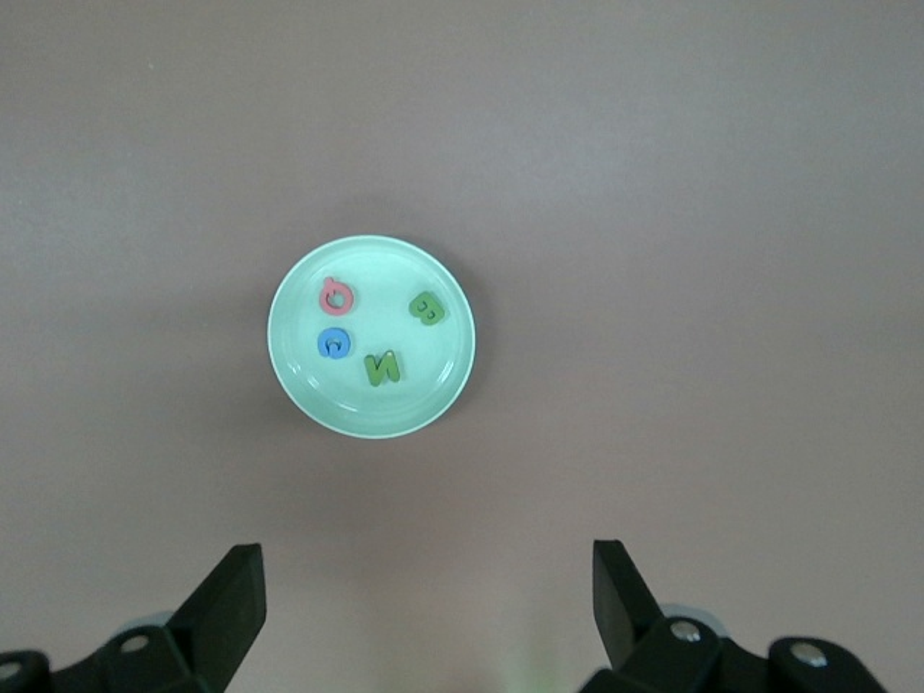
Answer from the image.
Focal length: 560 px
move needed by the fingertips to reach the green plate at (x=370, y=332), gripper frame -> left 7.9 centimetres, up 3.0 centimetres, forward 39.7 centimetres
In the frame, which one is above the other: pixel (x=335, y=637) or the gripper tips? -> the gripper tips
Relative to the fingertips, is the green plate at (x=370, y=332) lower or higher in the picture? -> higher
